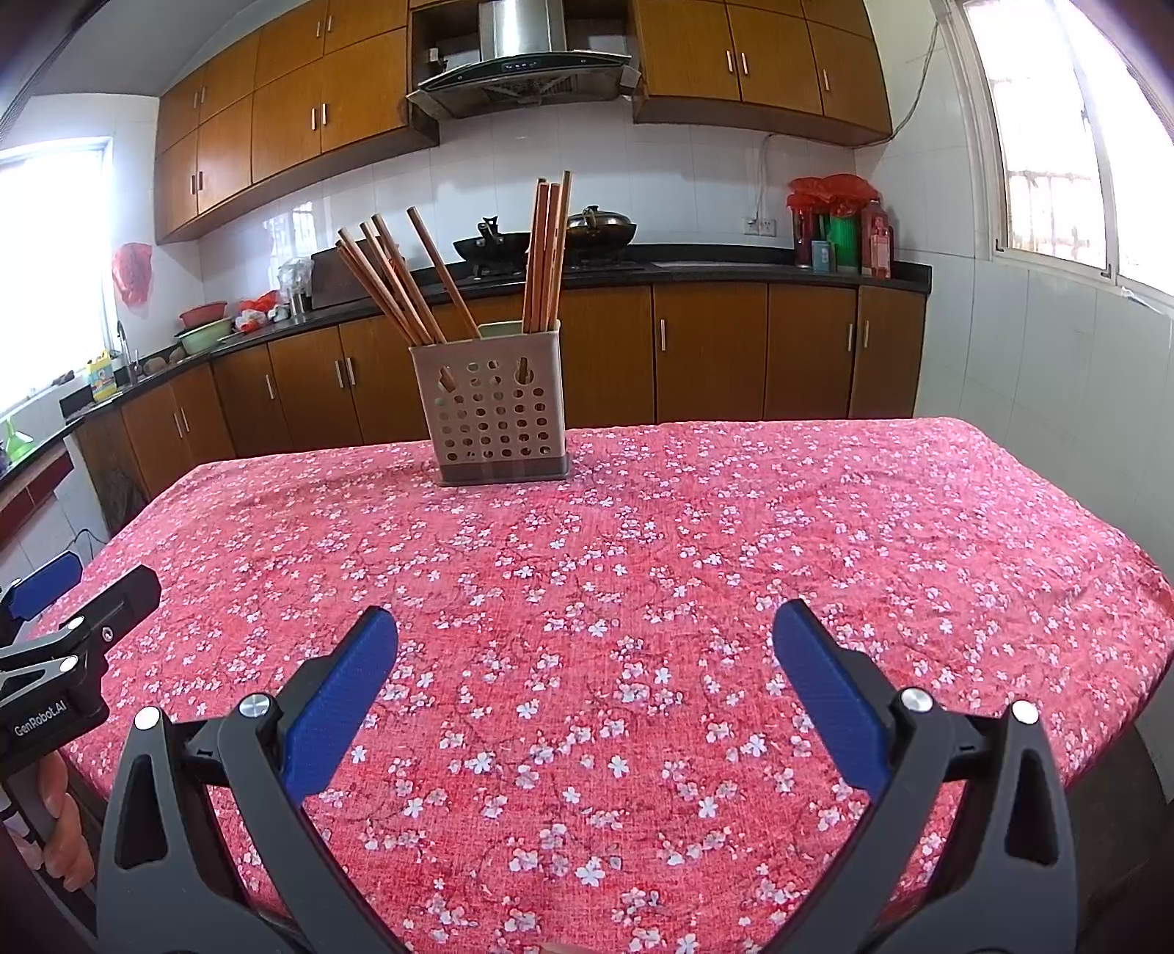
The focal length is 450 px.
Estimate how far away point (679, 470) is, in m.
0.436
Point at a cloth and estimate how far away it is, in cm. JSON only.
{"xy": [588, 753], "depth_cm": 18.7}
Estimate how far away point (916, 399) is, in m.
1.556
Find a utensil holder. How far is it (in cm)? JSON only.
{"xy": [499, 428], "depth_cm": 41.1}
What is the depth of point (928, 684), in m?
0.184
